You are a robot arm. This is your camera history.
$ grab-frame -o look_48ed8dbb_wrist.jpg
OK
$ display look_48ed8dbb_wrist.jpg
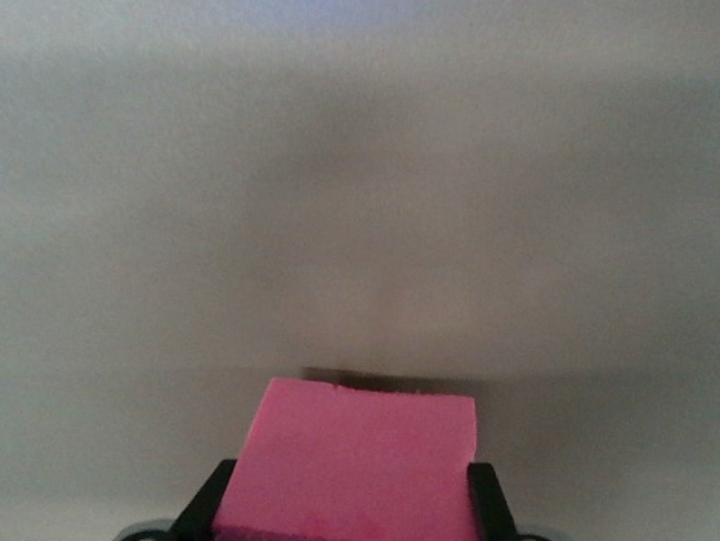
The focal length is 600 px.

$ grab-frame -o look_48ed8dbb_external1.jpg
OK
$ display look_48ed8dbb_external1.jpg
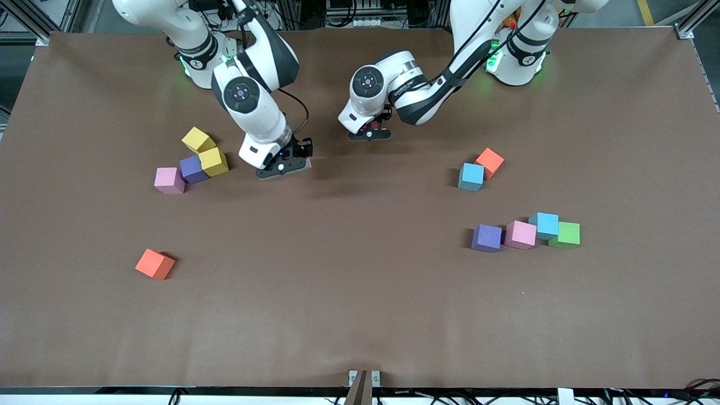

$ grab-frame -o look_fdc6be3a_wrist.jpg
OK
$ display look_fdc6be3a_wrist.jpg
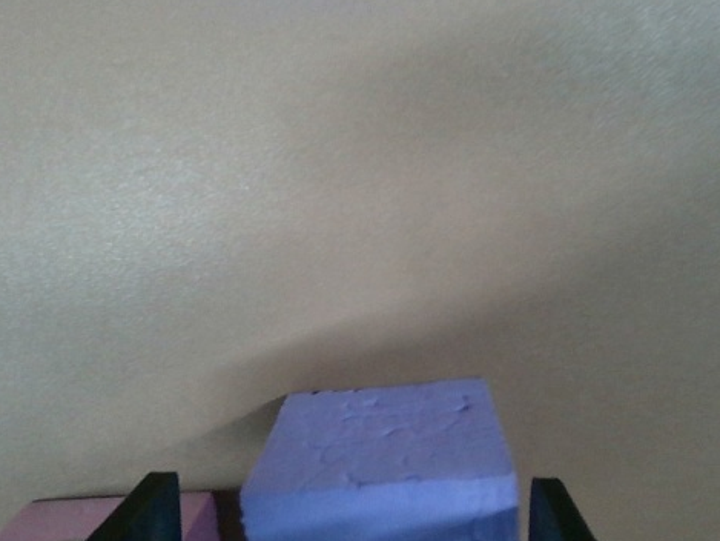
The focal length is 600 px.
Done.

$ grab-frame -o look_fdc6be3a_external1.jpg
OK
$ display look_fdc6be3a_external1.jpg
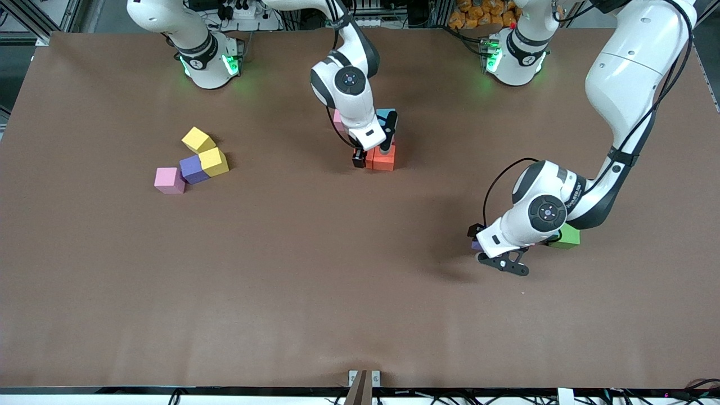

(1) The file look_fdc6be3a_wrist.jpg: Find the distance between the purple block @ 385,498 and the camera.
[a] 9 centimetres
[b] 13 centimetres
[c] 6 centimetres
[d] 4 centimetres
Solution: [b] 13 centimetres
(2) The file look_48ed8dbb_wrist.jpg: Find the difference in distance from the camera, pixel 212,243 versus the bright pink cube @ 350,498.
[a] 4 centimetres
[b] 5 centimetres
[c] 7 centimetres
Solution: [a] 4 centimetres
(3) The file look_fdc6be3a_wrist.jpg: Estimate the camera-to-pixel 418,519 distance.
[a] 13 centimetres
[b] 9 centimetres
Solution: [a] 13 centimetres
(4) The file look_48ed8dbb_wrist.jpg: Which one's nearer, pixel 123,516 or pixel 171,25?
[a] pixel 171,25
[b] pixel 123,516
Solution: [a] pixel 171,25
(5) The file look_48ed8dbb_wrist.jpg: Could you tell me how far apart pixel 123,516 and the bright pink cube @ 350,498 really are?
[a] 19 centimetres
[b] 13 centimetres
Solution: [b] 13 centimetres
